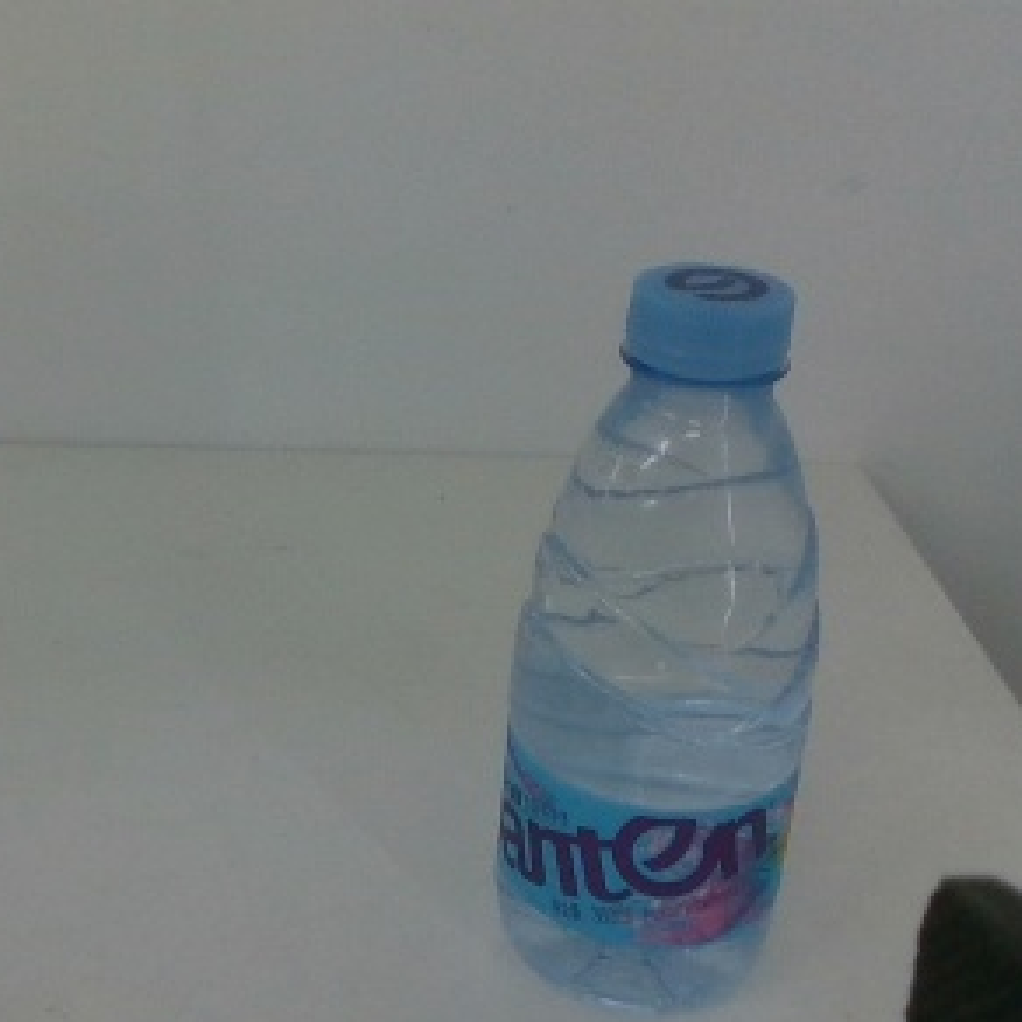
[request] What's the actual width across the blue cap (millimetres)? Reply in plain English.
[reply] The width of the blue cap is 31 mm.
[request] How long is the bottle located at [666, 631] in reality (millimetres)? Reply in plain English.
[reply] The estimate for the length of the bottle located at [666, 631] is 168 mm.
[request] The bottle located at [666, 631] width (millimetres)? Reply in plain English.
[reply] In reality, the bottle located at [666, 631] is 64 mm wide.
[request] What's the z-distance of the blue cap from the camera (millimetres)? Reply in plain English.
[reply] From where the picture was taken, the blue cap is about 302 mm away.
